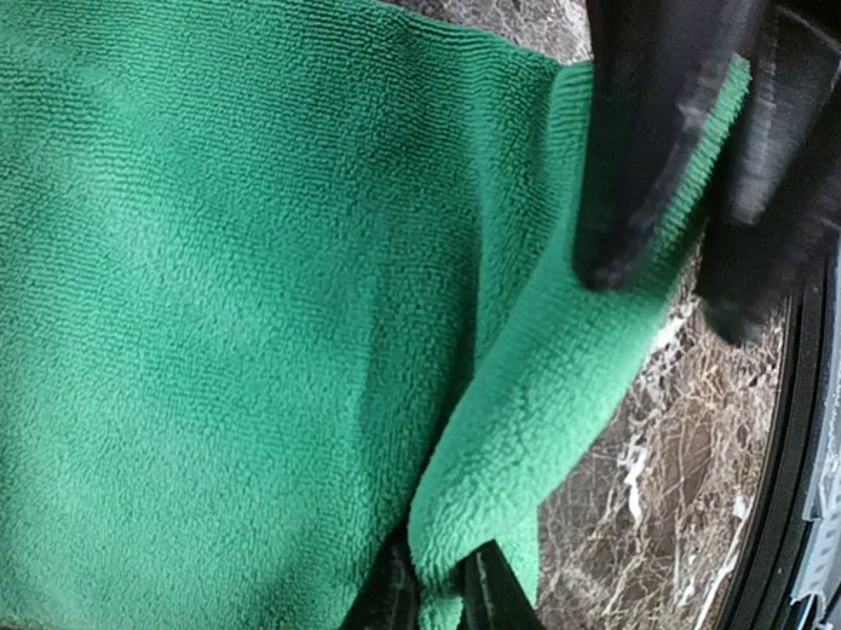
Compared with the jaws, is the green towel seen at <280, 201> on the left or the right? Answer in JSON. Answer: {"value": "left"}
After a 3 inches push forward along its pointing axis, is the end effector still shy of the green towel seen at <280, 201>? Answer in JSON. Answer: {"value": false}
